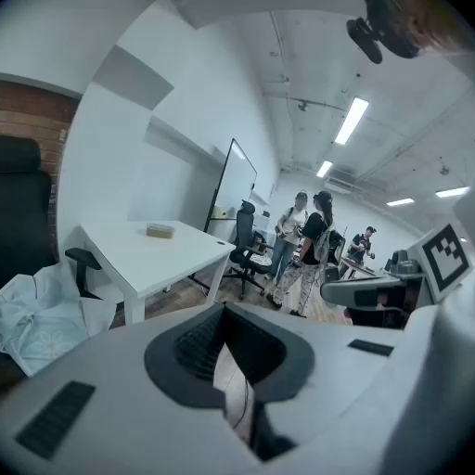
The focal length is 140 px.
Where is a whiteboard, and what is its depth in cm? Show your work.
Pixel: (238, 177)
Opposite edges: (226, 218), (245, 155)
Size in the image = √((245 - 226)² + (218 - 155)²) = 66 px
Actual size ≈ 85.9 cm
Depth = focal length · actual size / size in the image = 140 · 85.9 / 66 = 182.2 cm
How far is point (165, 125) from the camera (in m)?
0.832
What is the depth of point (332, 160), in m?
3.030
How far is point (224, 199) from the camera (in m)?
1.571
